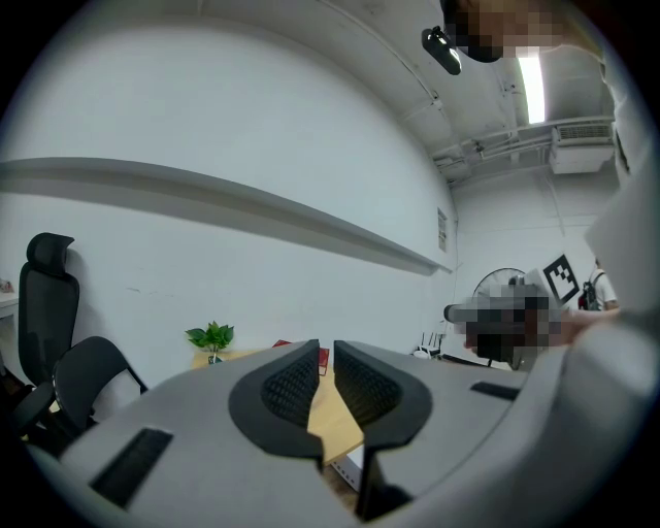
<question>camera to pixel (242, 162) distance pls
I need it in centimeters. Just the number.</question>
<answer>54.7</answer>
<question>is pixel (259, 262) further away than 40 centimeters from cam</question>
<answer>Yes.</answer>
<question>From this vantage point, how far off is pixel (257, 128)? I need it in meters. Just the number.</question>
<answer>0.568</answer>
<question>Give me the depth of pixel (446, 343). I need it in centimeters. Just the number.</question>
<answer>213.0</answer>
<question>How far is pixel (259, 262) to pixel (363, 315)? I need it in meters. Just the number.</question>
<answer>0.852</answer>
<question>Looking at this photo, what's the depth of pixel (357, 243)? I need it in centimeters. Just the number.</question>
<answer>113.8</answer>
